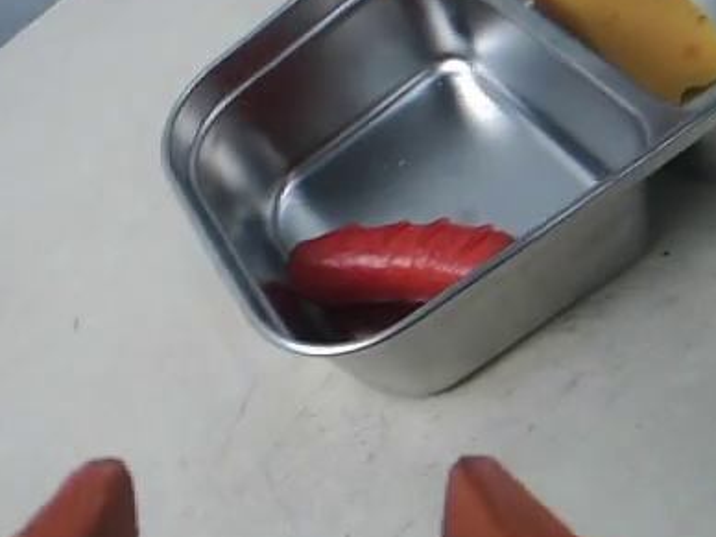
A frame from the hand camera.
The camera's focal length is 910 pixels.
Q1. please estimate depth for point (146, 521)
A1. 0.327 m

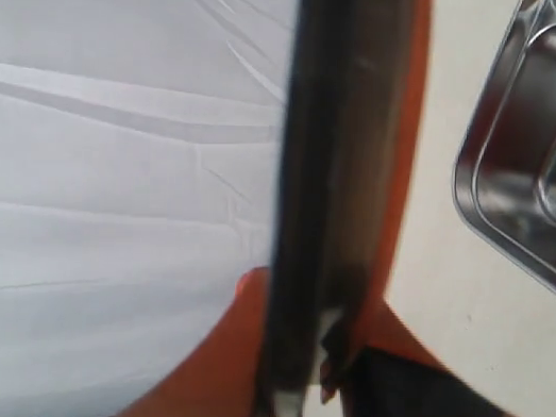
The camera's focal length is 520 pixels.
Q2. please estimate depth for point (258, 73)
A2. 0.593 m

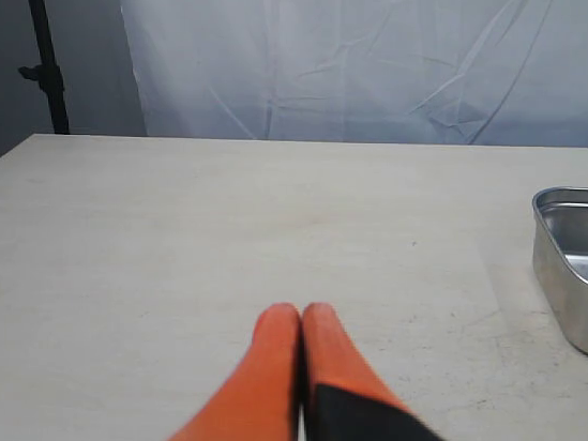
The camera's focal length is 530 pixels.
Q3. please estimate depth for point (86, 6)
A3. 0.719 m

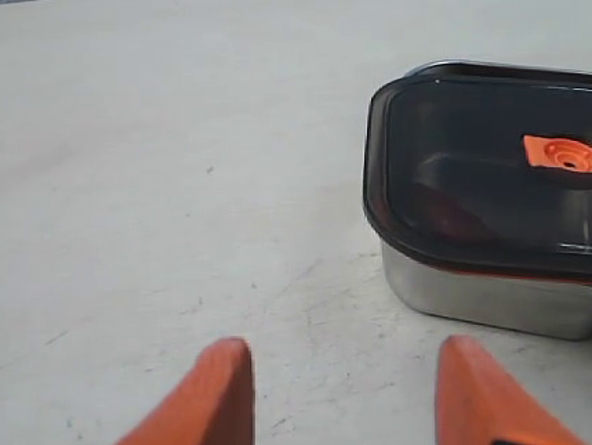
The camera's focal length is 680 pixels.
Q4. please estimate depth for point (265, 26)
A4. 0.551 m

